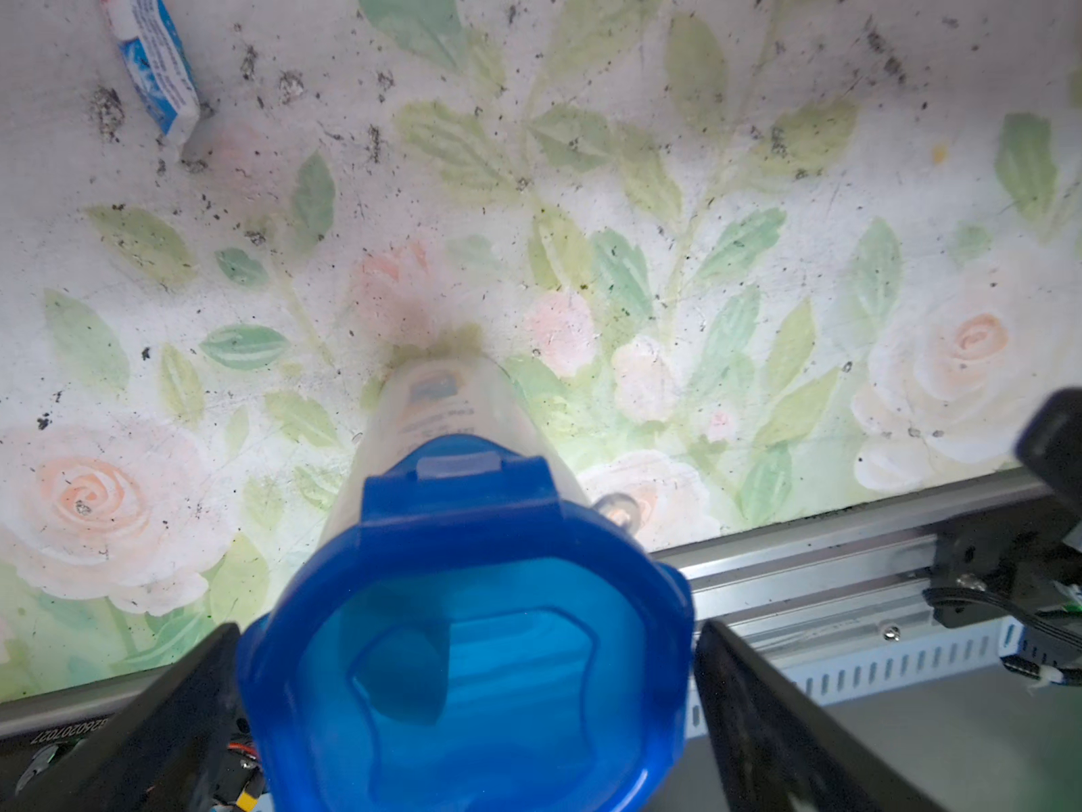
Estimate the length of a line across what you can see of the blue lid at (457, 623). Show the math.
True size ≈ 7.9 cm
Opposite edges: (254, 623), (692, 623)
Size in the image = 692 − 254 = 438 px
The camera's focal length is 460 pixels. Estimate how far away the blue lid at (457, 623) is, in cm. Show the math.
Depth = focal length × true size ÷ size in the image = 460 × 7.9 ÷ 438 = 8.3 cm
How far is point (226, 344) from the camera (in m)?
0.204
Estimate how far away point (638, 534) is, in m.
0.254
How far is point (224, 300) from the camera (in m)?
0.198
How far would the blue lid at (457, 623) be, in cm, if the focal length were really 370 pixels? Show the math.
Depth = focal length × true size ÷ size in the image = 370 × 7.9 ÷ 438 = 6.7 cm
